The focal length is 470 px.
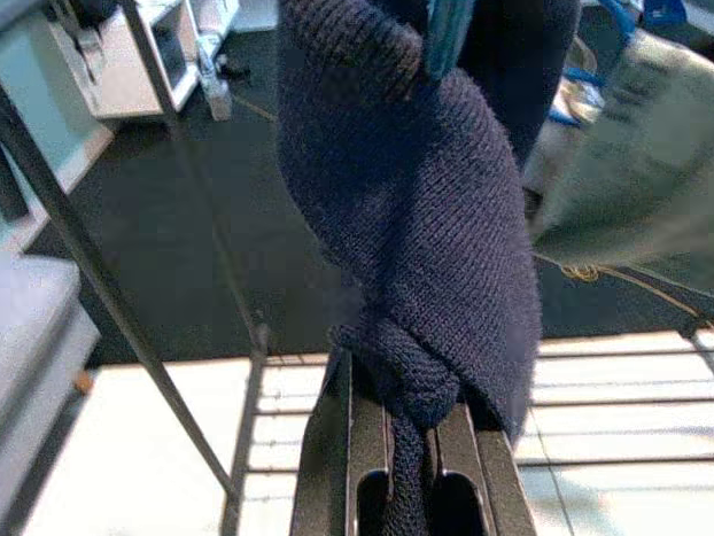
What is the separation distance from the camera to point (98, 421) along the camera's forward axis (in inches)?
37.49

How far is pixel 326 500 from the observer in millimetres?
64

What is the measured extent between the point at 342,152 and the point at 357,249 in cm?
1.6

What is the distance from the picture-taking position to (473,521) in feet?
0.21

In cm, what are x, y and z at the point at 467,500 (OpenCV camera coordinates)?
(1.6, 3.3, 6.5)

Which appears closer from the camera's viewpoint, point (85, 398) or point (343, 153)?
point (343, 153)

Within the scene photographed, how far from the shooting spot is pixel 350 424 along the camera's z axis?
7.1 cm

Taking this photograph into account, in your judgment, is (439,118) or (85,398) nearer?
(439,118)

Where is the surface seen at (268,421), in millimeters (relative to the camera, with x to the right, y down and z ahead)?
(-180, 309, 937)

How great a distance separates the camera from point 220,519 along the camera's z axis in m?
0.81

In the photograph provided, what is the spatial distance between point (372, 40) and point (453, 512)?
0.07 meters

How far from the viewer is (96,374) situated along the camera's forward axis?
103.6 centimetres

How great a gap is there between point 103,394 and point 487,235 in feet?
3.67

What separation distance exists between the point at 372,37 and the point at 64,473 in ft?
3.54

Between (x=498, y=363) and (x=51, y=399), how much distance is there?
3.067ft

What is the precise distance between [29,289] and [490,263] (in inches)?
37.93

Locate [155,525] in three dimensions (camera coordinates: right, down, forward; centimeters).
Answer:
(-35.3, 45.1, 81.2)

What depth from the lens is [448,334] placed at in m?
0.07

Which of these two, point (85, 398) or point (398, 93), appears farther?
point (85, 398)

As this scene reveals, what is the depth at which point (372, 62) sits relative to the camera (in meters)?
0.06

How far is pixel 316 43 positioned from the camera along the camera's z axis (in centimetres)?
6.5
